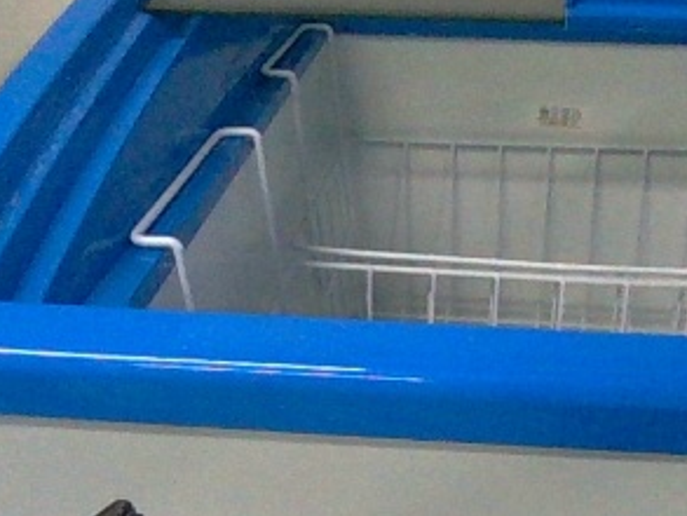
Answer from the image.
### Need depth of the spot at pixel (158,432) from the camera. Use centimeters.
About 27.7 cm.

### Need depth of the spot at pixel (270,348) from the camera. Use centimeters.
About 26.4 cm.

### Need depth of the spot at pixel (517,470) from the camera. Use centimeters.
About 26.2 cm.

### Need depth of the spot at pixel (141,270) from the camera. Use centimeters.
About 37.9 cm.

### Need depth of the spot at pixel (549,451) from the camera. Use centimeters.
About 25.8 cm.

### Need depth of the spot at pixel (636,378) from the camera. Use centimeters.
About 24.5 cm.

